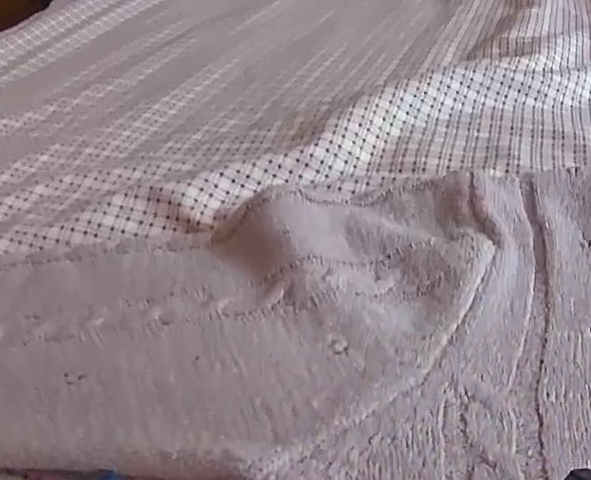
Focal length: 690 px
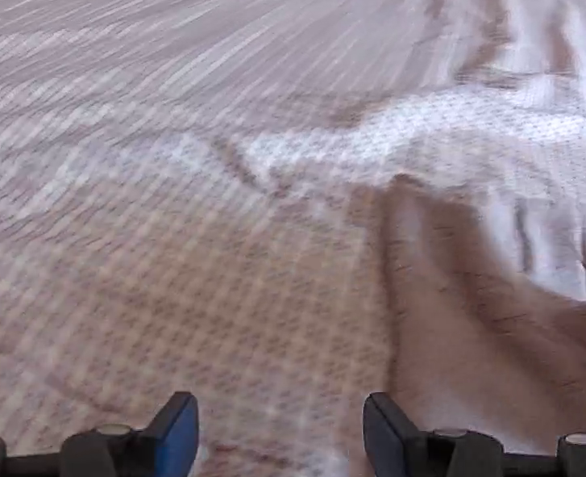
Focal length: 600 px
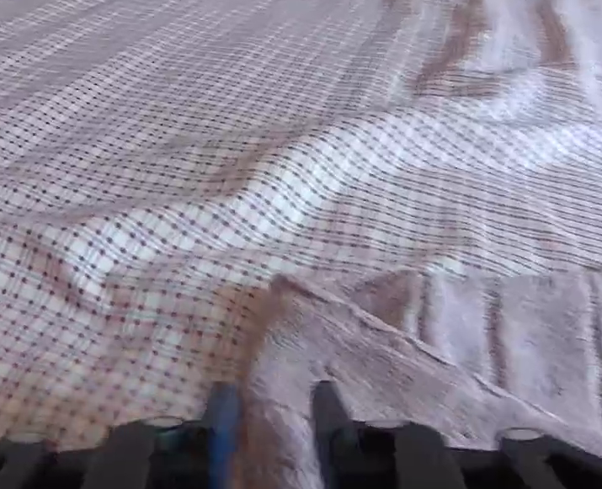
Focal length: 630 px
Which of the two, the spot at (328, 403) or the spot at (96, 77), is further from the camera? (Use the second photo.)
spot at (96, 77)
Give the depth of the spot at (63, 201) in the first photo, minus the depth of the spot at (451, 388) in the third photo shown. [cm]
15.9
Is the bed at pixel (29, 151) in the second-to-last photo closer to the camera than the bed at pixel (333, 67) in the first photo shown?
yes
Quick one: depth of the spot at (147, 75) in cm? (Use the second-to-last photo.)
41.6
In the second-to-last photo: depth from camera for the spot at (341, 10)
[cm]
63.5
